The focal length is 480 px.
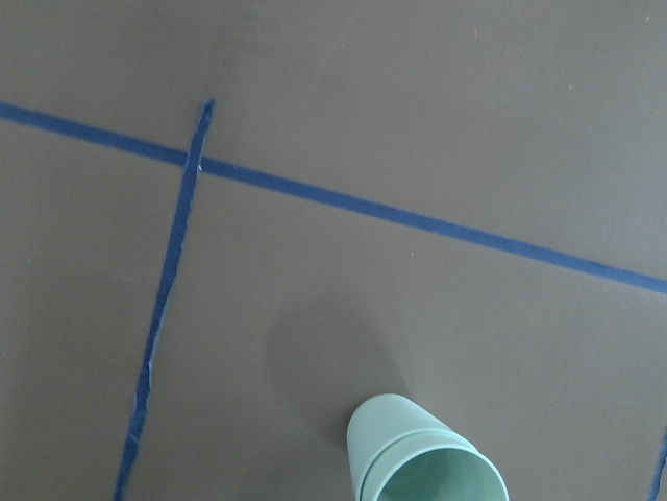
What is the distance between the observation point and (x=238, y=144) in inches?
12.33

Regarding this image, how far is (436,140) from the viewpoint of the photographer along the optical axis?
1.094 ft

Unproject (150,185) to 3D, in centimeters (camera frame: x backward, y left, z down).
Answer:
(-30.6, 11.6, -4.3)

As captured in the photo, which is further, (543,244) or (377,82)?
(543,244)

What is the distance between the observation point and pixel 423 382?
0.343 meters

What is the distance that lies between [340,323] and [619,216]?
223 millimetres

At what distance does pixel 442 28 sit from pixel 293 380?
0.259 m

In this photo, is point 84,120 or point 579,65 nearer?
point 84,120

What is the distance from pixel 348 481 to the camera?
339mm

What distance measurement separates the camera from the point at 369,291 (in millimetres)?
333

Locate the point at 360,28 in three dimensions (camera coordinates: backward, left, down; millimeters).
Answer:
(-320, -17, -148)

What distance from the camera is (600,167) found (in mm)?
355

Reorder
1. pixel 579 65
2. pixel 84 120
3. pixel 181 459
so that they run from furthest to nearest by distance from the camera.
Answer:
pixel 579 65
pixel 181 459
pixel 84 120

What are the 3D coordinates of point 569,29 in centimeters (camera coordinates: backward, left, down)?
(-34.3, -16.7, -15.9)

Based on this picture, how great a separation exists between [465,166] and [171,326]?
225 millimetres

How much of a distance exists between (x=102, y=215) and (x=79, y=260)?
0.103 ft

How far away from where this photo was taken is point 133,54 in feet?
0.981

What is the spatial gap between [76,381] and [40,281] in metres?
0.067

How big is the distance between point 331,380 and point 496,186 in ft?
0.584

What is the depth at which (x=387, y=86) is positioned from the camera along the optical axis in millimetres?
325

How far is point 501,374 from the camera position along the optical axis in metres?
0.353

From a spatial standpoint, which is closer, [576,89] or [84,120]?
[84,120]

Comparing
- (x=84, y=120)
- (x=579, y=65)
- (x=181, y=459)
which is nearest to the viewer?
(x=84, y=120)
